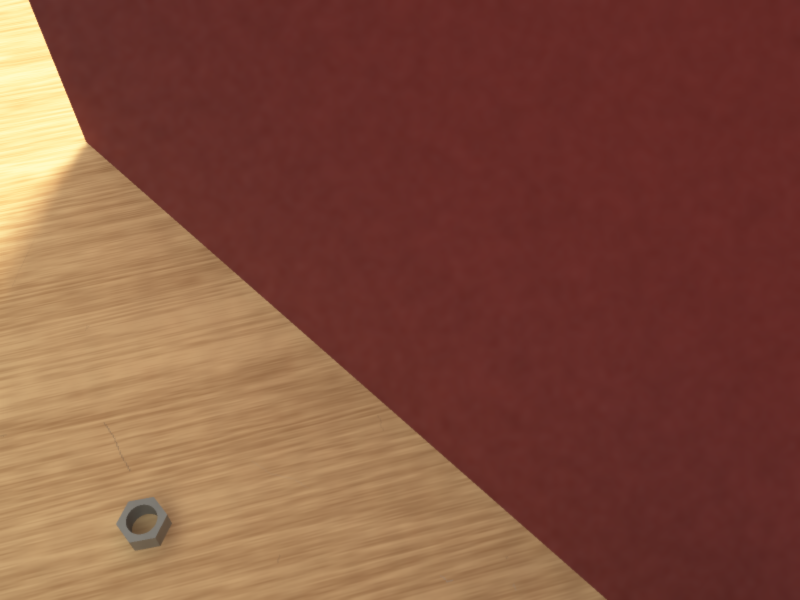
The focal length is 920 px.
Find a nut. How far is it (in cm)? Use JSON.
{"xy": [138, 511], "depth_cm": 20.4}
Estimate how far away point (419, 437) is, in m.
0.216
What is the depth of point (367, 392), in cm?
22.4
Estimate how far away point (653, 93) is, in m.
0.099
